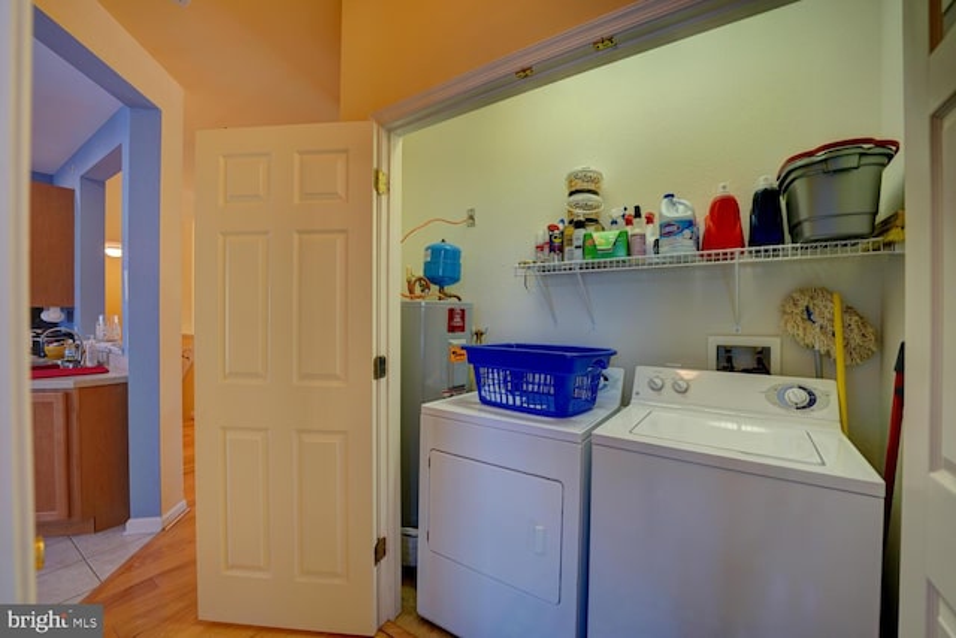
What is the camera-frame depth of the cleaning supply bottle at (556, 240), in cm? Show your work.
Opposite edges: (555, 223), (555, 261)
True size across the line of sight ≈ 19.1 cm
Size in pixels = 261 - 223 = 38 px
Focal length ≈ 390 px
Distance = focal length · true size / size in pixels = 390 · 19.1 / 38 = 196.0 cm
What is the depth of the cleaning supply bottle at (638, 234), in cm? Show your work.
Opposite edges: (636, 205), (637, 256)
True size across the line of sight ≈ 22.8 cm
Size in pixels = √((637 - 636)² + (256 - 205)²) = 51 px
Distance = focal length · true size / size in pixels = 390 · 22.8 / 51 = 174.4 cm
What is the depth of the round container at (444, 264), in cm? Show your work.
Opposite edges: (442, 239), (442, 288)
True size across the line of sight ≈ 27.5 cm
Size in pixels = 288 - 239 = 49 px
Distance = focal length · true size / size in pixels = 390 · 27.5 / 49 = 218.9 cm
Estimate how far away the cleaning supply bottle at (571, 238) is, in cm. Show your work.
Opposite edges: (575, 219), (564, 260)
True size across the line of sight ≈ 21.5 cm
Size in pixels = √((575 - 564)² + (260 - 219)²) = 42 px
Distance = focal length · true size / size in pixels = 390 · 21.5 / 42 = 199.6 cm
